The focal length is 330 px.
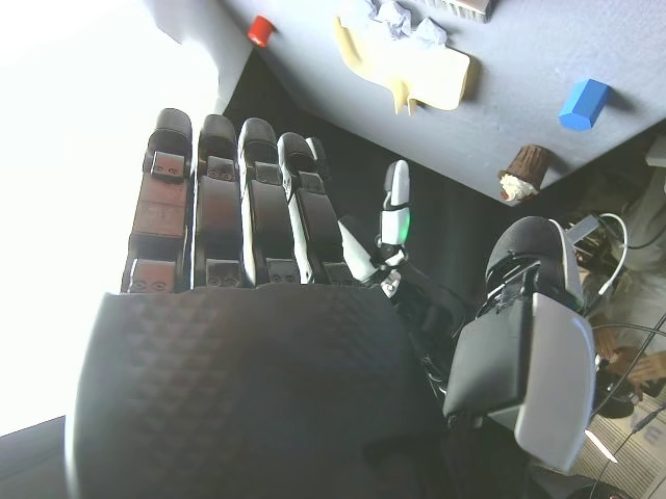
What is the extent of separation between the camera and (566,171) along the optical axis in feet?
1.546

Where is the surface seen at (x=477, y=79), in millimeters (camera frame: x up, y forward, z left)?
(225, 384, -169)

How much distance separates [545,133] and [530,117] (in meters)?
0.033

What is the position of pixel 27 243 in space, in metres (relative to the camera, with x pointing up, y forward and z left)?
(0.037, 0.472, 0.461)

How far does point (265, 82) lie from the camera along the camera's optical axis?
0.728m

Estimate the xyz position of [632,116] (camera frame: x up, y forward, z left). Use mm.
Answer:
(149, 306, -292)

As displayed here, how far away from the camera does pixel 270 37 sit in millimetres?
569

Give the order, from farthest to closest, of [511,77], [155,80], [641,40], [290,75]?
[290,75]
[155,80]
[511,77]
[641,40]

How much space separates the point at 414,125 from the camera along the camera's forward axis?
1.987 ft

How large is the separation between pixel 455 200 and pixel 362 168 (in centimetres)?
24.4

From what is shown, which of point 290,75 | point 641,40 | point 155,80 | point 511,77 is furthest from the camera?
point 290,75

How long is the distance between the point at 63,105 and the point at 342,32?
391 millimetres

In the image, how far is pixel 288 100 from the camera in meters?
0.818

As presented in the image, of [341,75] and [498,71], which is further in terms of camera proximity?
[341,75]

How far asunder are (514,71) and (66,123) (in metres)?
0.575

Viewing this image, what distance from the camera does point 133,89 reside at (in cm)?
48.3

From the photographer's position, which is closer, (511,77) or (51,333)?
(511,77)

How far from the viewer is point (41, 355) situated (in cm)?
54.7

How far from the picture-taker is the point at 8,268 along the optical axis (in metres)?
0.462

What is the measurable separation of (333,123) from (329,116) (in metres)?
0.030

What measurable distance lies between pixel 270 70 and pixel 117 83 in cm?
35.6

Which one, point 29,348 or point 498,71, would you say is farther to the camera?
point 29,348

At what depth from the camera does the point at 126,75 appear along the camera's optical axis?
1.525 ft
